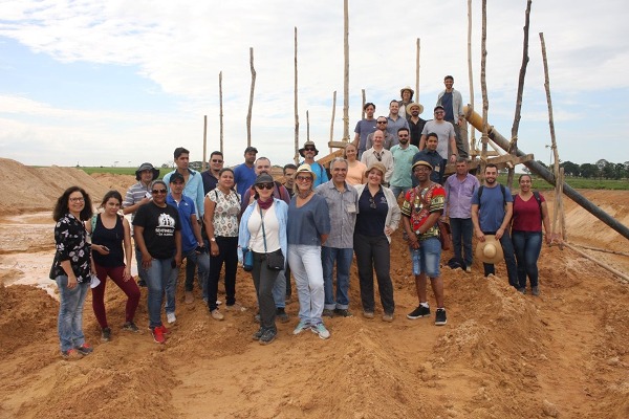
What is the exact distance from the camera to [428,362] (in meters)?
4.65

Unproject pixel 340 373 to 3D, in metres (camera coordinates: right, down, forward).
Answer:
(0.21, 1.34, 4.01)

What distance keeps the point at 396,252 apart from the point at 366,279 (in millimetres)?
2812

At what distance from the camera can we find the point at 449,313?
248 inches

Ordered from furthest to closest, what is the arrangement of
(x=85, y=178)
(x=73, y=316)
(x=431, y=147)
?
1. (x=85, y=178)
2. (x=431, y=147)
3. (x=73, y=316)

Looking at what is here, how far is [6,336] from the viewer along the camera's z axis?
5977 mm

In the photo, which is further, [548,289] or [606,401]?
[548,289]

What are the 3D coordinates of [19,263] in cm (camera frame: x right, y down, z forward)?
(-647, 118, 1076)

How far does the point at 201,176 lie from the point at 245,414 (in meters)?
3.44

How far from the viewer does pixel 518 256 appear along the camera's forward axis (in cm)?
723

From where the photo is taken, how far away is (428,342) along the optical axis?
17.3 ft

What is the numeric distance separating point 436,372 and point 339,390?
1.15 m

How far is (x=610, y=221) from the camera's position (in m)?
11.3

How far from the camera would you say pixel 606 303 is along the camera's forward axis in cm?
720

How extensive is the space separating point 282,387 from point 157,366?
126 centimetres

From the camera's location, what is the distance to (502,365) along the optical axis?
4.67m

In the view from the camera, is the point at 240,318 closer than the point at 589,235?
Yes

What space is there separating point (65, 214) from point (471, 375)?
13.5 ft

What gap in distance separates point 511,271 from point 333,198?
3.46m

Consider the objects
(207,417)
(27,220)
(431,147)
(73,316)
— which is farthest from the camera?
(27,220)

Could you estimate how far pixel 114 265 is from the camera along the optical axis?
206 inches

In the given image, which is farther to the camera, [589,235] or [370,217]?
[589,235]

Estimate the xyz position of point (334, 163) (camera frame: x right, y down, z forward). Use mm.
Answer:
(224, -500, 5383)
